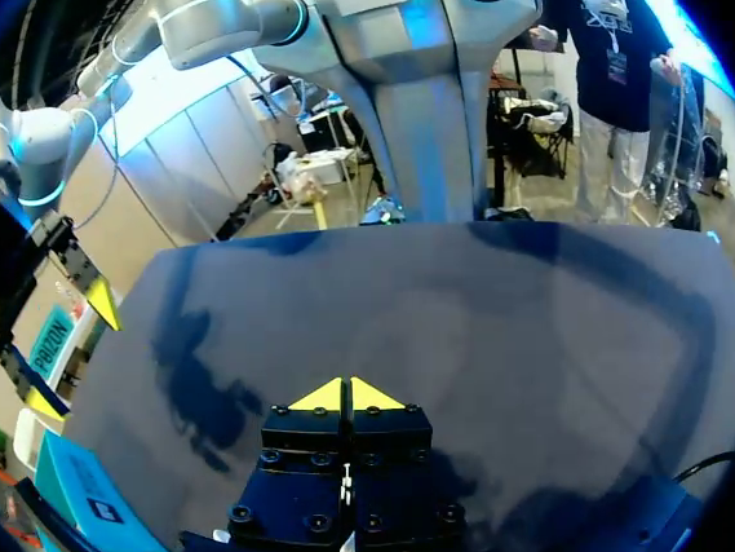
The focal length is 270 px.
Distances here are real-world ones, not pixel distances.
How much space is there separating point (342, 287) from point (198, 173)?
2.267 m

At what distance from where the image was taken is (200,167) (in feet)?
6.348

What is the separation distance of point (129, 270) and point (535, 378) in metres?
2.243

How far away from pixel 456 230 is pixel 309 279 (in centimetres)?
25.7

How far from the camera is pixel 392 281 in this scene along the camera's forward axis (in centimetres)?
39.6

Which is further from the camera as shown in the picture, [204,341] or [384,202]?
[384,202]

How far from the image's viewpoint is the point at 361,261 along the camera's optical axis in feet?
1.440

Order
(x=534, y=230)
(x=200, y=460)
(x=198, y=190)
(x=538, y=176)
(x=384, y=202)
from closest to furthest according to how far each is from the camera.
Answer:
(x=200, y=460), (x=534, y=230), (x=384, y=202), (x=538, y=176), (x=198, y=190)

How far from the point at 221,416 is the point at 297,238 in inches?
14.25

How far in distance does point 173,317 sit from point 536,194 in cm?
202.1

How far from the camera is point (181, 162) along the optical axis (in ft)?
5.705

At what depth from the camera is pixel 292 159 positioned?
7.611 ft

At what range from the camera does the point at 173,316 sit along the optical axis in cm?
48.3

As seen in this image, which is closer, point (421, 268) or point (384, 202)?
point (421, 268)

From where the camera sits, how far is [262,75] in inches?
83.38

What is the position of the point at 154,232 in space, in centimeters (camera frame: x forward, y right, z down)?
(158.8, -160.4, -33.7)

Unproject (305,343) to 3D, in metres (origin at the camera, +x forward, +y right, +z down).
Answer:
(0.361, -0.084, 0.093)

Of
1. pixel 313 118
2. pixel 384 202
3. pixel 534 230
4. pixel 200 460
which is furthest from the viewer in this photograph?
pixel 313 118

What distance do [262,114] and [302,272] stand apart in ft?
9.240

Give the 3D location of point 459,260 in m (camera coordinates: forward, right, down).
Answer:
(0.387, 0.135, -0.023)

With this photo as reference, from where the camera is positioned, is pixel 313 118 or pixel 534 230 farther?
pixel 313 118

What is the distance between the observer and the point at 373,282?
404 millimetres

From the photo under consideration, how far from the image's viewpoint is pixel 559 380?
0.232m
